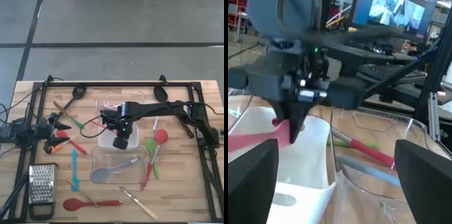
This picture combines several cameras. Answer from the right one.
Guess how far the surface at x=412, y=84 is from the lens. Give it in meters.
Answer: 0.858 m
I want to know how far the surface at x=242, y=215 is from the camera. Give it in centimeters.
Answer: 6.7 cm
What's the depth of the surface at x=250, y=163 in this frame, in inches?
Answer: 3.1 in
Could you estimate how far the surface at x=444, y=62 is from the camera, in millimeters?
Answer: 749 mm
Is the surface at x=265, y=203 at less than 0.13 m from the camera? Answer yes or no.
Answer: Yes
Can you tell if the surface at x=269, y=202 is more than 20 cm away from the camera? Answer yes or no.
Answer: No
